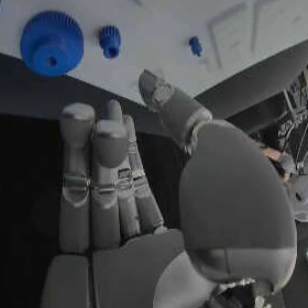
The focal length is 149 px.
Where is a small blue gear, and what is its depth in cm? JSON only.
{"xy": [109, 40], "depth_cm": 11.6}
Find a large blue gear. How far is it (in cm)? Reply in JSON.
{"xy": [51, 44], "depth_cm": 8.7}
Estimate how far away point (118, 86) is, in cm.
21.3
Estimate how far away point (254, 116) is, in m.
1.34
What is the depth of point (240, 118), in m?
1.42
